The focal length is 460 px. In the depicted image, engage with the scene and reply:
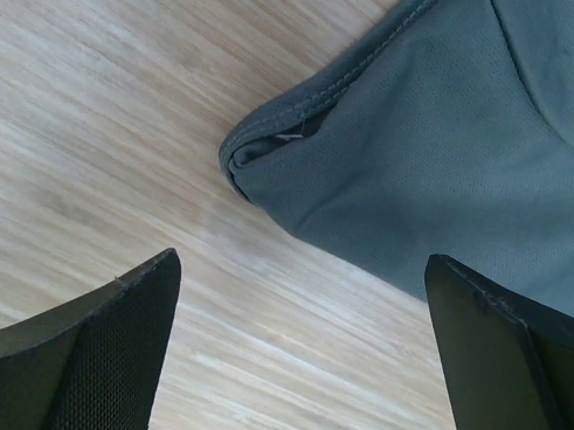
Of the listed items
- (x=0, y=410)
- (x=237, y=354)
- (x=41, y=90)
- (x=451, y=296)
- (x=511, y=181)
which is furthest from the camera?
(x=237, y=354)

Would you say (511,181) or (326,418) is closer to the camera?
(511,181)

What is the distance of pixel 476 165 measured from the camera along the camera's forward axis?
0.552 feet

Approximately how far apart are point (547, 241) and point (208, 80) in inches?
5.82

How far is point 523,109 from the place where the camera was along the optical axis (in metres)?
0.160

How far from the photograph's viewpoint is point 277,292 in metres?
0.186

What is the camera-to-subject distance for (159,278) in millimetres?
134

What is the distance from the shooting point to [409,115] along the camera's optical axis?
15.7 cm

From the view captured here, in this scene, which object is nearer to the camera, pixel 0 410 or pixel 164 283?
pixel 0 410

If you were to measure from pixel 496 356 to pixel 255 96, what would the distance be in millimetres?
108

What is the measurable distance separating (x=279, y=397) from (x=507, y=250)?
0.118m

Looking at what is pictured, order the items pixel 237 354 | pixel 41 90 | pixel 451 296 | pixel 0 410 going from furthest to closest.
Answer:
pixel 237 354 > pixel 41 90 > pixel 451 296 > pixel 0 410

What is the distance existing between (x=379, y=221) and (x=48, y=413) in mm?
120

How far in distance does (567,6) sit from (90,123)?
0.542 feet

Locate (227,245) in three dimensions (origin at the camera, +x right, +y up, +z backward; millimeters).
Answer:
(-22, -12, -176)

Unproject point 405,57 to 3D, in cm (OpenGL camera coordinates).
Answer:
(3.9, 5.2, -14.8)

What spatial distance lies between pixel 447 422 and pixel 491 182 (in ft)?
0.404

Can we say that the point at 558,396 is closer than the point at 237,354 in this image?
Yes

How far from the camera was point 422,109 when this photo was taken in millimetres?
157

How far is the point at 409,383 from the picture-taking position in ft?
0.683

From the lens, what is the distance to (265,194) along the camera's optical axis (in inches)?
6.09

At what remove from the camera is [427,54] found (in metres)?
0.148

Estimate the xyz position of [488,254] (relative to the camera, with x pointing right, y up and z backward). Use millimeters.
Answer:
(81, -16, -181)
